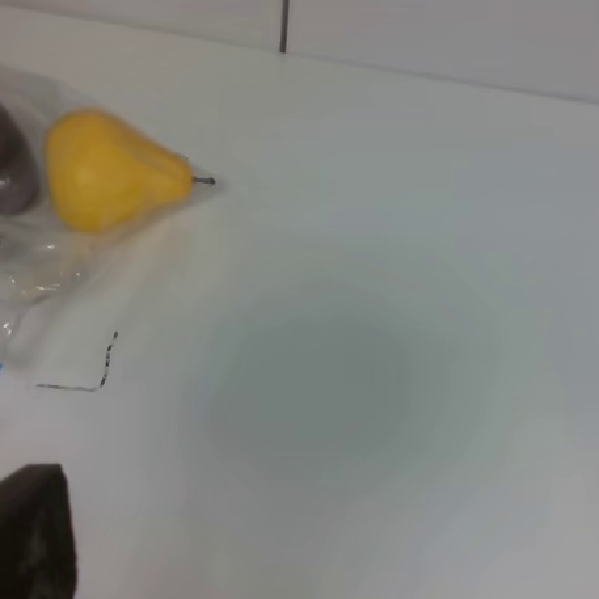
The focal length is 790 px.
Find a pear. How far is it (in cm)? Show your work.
Position in the image: (112, 176)
Opposite edges: (95, 110), (137, 216)
Apparent size = sqrt((137 - 95)^2 + (216 - 110)^2) = 114 px
Actual size ≈ 7.1 cm
Depth = focal length * actual size / apparent size = 790 * 7.1 / 114 = 49.2 cm
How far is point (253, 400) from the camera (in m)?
0.458
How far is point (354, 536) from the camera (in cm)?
40.7
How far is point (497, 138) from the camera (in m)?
0.658
